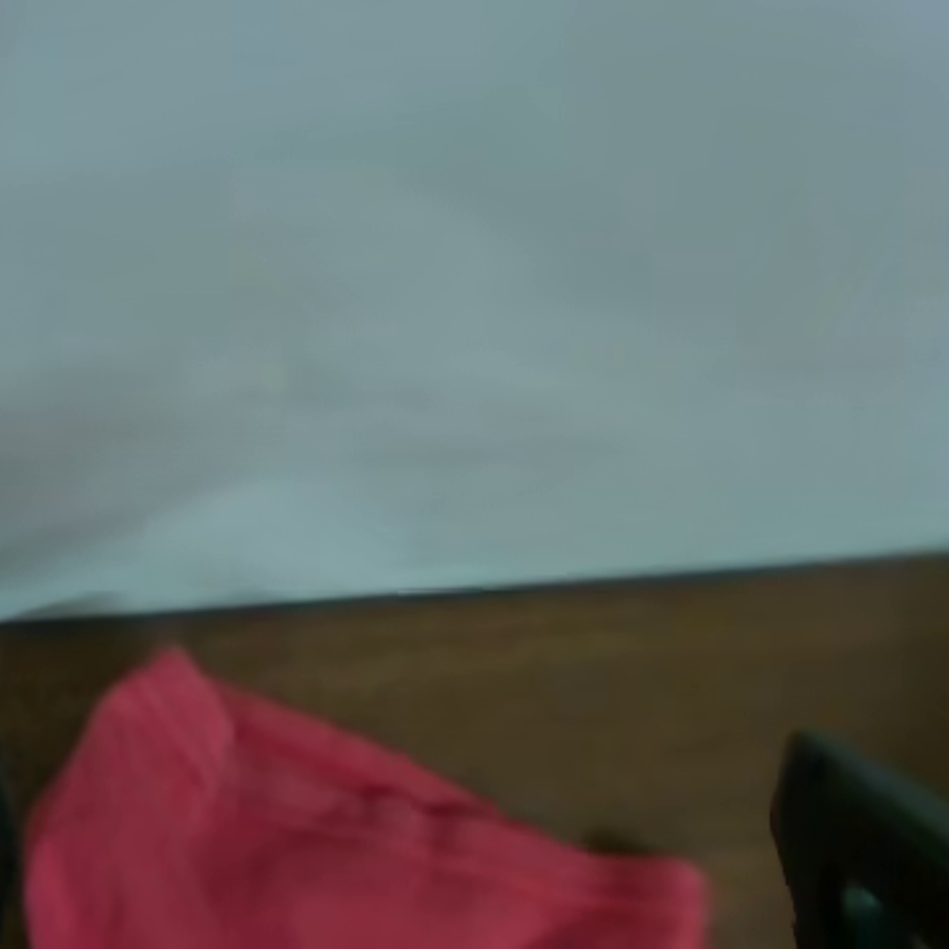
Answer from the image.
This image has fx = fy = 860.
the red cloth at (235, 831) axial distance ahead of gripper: 9.4 centimetres
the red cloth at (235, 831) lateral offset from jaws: Left 4.3 centimetres
